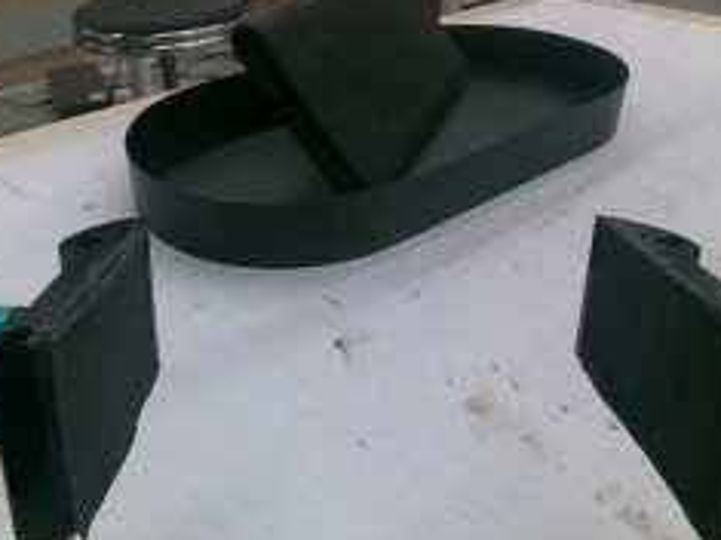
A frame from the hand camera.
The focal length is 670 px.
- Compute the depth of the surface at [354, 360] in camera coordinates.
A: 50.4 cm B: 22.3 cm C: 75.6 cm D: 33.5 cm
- B
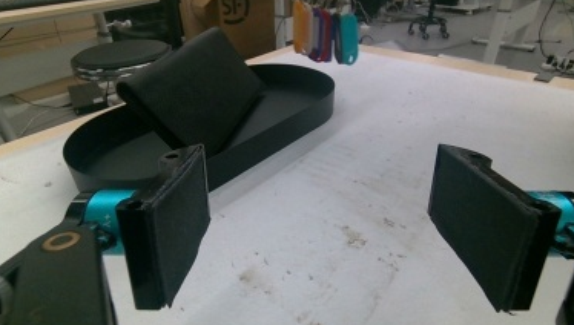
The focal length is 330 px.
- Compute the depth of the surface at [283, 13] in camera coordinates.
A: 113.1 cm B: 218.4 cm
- B
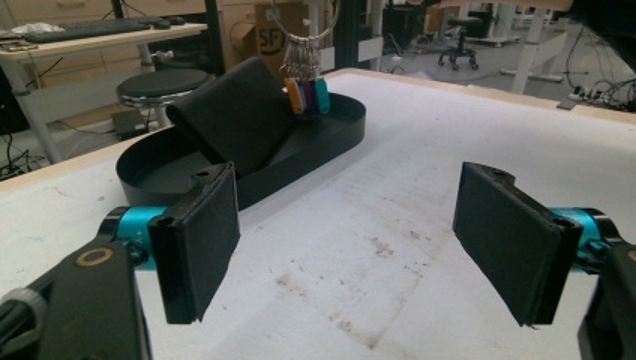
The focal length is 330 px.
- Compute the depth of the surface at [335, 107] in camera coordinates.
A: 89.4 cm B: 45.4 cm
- B
